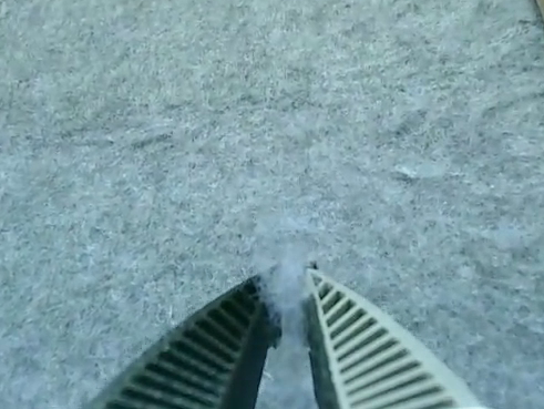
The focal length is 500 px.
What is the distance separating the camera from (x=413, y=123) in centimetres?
17.0

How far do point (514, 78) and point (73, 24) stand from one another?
7.51 inches

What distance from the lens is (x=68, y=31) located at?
9.29 inches

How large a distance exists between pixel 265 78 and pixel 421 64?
59 mm

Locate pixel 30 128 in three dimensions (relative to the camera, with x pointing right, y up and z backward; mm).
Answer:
(-104, 33, -224)

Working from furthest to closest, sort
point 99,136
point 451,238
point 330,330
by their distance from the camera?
point 99,136 > point 451,238 > point 330,330

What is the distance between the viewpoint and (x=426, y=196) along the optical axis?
161mm

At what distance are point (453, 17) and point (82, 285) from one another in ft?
0.55

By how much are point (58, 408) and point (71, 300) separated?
0.04 metres

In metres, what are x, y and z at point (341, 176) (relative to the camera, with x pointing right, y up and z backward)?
(0.024, 0.010, -0.172)

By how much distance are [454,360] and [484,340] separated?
0.034 feet

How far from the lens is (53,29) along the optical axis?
239 mm

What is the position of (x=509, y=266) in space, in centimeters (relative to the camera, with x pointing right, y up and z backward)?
(7.1, -1.9, -14.7)

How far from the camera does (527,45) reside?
0.545 ft

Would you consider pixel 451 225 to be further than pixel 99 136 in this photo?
No

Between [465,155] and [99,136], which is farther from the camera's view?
[99,136]

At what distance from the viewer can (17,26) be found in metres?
0.25

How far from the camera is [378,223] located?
163mm

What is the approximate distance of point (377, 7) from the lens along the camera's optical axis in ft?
0.62

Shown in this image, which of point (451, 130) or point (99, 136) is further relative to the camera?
point (99, 136)

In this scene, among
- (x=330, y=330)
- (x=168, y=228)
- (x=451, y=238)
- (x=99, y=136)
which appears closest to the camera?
(x=330, y=330)

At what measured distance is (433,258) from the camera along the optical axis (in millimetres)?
154

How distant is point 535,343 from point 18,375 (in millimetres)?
174
